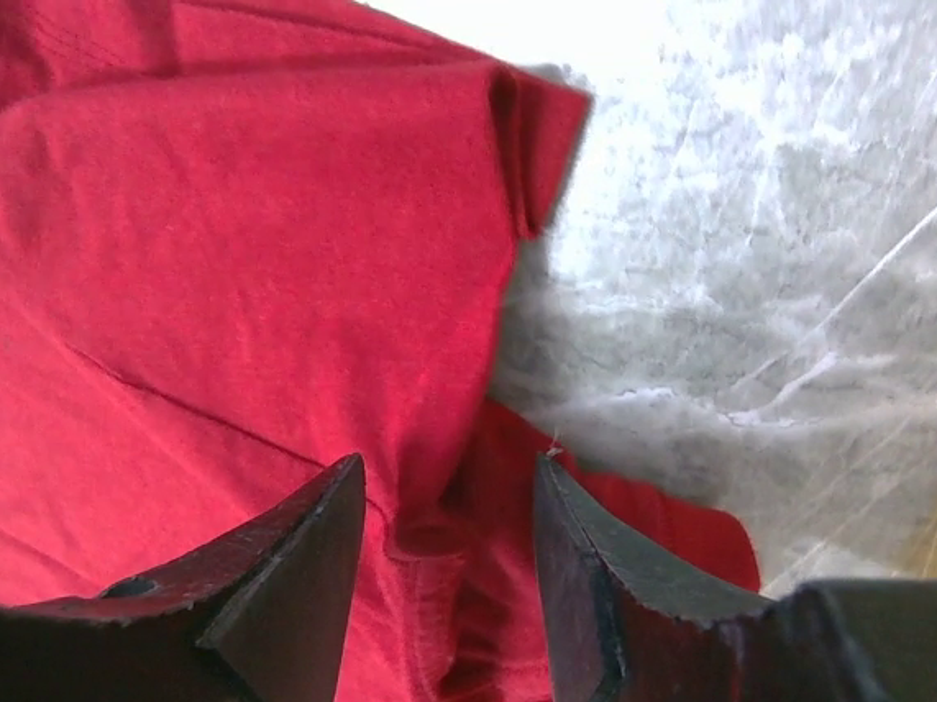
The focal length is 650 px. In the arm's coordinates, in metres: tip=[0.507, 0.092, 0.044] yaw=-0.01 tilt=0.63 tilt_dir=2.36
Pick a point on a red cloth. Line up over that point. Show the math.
Red cloth: pixel (228, 225)
Going straight down, the gripper lands at: (460, 456)
Gap right in the image ≈ -0.069 m
Gap up in the image ≈ 0.048 m
Image right, in the arm's axes = (cos(yaw), sin(yaw)) = (cos(-0.01), sin(-0.01)) = (1.000, -0.010)
Image up, in the arm's axes = (-sin(yaw), cos(yaw)) = (0.010, 1.000)
Move = gap right · image right + gap up · image up = -0.069 · (1.000, -0.010) + 0.048 · (0.010, 1.000) = (-0.069, 0.049) m
Target = tip + move = (0.507, 0.092) + (-0.069, 0.049) = (0.438, 0.141) m
Distance to move = √((-0.069)² + 0.049²) = 0.085 m
Already lined up (within 0.02 m)? 0.085 ≥ 0.02, so no
